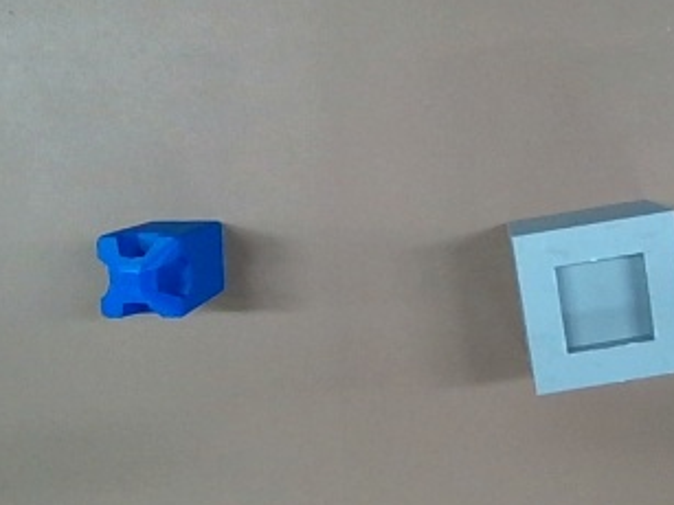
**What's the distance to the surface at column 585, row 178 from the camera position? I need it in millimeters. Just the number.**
514

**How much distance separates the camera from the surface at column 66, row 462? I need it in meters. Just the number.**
0.586

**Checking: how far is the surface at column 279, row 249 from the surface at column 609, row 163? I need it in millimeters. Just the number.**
214

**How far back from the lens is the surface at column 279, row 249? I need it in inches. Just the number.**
21.6

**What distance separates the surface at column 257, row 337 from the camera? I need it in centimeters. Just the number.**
55.8

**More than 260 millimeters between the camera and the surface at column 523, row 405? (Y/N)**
Y

